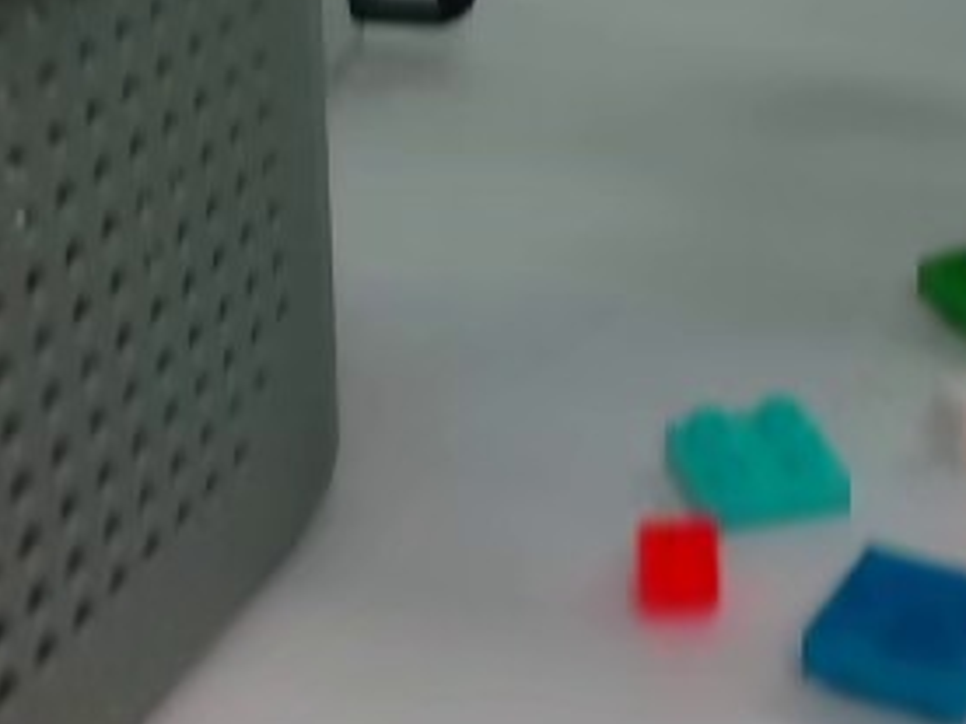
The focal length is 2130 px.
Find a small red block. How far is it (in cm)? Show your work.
Position in the image: (677, 550)
Edges: (679, 522), (679, 613)
Apparent span = 613 - 522 = 91 px
Actual span ≈ 1.7 cm
Distance = focal length × actual span / apparent span = 2130 × 1.7 / 91 = 39.8 cm
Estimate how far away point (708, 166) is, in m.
0.60
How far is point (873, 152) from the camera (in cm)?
60.7
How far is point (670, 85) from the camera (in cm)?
65.6
